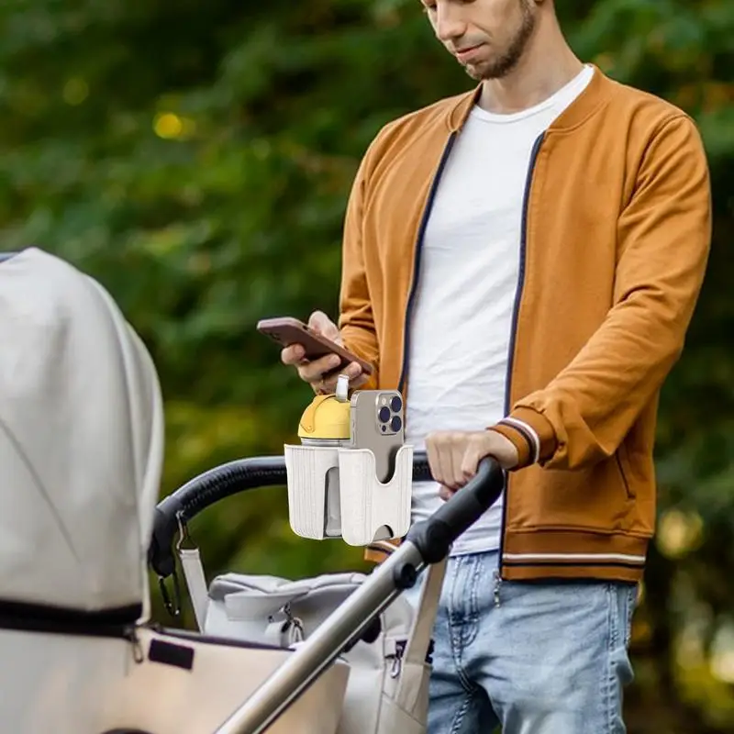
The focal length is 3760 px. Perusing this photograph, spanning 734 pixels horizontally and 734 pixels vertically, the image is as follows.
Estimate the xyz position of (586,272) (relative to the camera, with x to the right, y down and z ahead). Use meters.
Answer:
(0.35, -0.15, 5.91)

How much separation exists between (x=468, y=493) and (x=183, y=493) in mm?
1033

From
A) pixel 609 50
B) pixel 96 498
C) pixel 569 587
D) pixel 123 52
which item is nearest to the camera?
pixel 96 498

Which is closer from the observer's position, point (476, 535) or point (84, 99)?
point (476, 535)

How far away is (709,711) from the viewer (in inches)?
580

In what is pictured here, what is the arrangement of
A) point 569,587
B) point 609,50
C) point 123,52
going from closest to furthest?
point 569,587
point 609,50
point 123,52

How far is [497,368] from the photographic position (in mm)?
5980

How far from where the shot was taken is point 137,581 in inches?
189

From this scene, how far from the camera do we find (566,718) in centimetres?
575

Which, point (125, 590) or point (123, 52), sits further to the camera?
point (123, 52)

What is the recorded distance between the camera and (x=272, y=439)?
462 inches

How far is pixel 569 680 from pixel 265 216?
562cm

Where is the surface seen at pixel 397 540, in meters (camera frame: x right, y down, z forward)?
(0.05, 0.29, 6.16)

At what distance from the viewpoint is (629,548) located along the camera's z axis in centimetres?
592

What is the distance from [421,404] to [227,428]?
547cm

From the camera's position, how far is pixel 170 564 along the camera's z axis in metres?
6.03

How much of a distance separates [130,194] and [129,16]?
0.97 meters

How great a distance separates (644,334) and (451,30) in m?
0.64

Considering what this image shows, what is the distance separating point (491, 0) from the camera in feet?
19.6

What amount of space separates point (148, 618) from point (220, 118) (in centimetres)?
740

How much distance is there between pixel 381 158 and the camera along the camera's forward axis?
21.8ft

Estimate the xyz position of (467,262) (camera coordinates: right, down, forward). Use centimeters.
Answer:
(16, -17, 611)

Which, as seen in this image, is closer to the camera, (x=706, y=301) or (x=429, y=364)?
(x=429, y=364)
